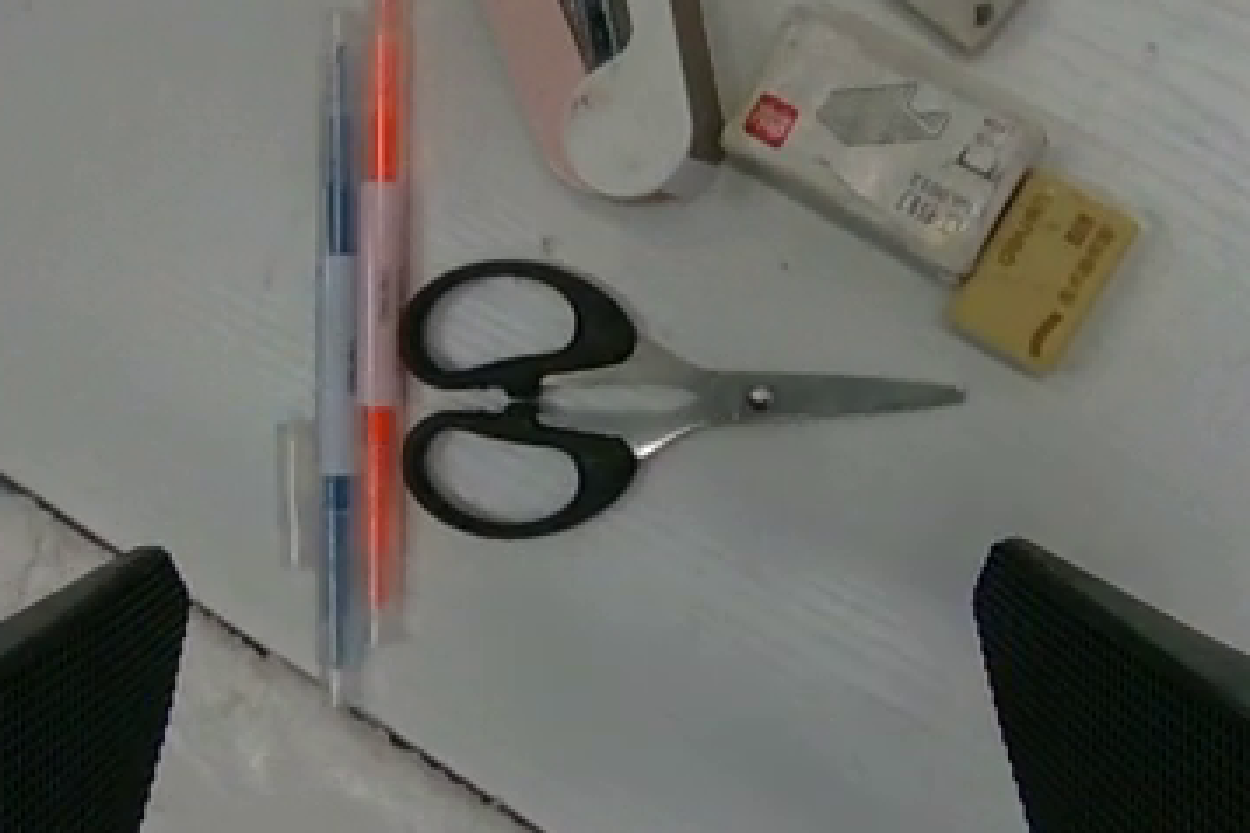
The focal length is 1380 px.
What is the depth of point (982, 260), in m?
0.253
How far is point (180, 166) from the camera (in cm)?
31.9
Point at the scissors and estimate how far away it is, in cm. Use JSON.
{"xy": [600, 397], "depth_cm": 28.8}
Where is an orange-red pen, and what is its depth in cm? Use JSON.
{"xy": [383, 187], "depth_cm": 29.6}
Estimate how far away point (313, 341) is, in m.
0.310
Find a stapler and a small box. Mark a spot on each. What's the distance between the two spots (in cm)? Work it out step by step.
Stapler: pixel (596, 50), depth ≈ 26.3 cm
Small box: pixel (933, 187), depth ≈ 25.1 cm
Difference across the image ≈ 6.7 cm
Depth difference = 26.3 − 25.1 = 1.2 cm
Distance = √(difference across the image² + depth difference²) = √(6.7² + 1.2²) = 6.8 cm
